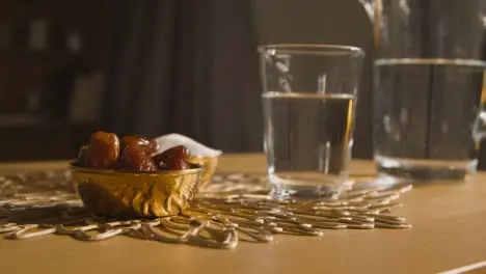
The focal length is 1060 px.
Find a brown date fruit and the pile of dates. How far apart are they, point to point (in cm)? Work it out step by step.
Brown date fruit: pixel (137, 159), depth ~ 75.3 cm
Pile of dates: pixel (131, 154), depth ~ 75.2 cm
Difference across the image ~ 0.6 cm
Depth difference = 75.3 - 75.2 = 0.1 cm
Distance = sqrt(difference across the image**2 + depth difference**2) = sqrt(0.6**2 + 0.1**2) = 0.6 cm
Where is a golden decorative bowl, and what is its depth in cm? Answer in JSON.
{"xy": [136, 191], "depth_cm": 74.4}
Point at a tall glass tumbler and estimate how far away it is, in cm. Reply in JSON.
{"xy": [308, 116], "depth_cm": 87.4}
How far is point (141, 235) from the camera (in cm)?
70.4
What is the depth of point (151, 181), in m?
0.746
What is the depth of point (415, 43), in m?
1.086
